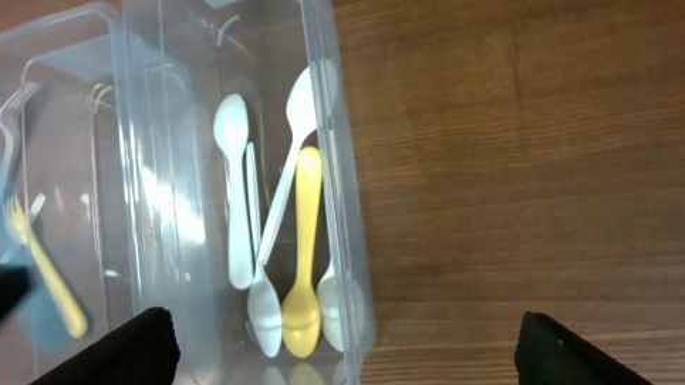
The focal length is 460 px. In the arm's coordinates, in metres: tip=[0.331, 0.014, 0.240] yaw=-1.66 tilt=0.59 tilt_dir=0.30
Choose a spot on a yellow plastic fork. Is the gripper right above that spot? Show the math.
Yellow plastic fork: at (44, 270)
Spot straight below the gripper: (430, 248)
Gap right in the image ≈ -0.354 m
Gap up in the image ≈ -0.033 m
Image right, in the arm's axes = (cos(yaw), sin(yaw)) = (cos(-1.66), sin(-1.66)) = (-0.089, -0.996)
Image up, in the arm's axes = (-sin(yaw), cos(yaw)) = (0.996, -0.089)
Move = gap right × image right + gap up × image up = -0.354 × (-0.089, -0.996) + (-0.033) × (0.996, -0.089) = (-0.001, 0.356) m
Goal = tip + move = (0.331, 0.014) + (-0.001, 0.356) = (0.330, 0.370) m
Length of the move = √((-0.001)² + 0.356²) = 0.356 m
Lined up (within 0.02 m)? 0.356 ≥ 0.02, so no
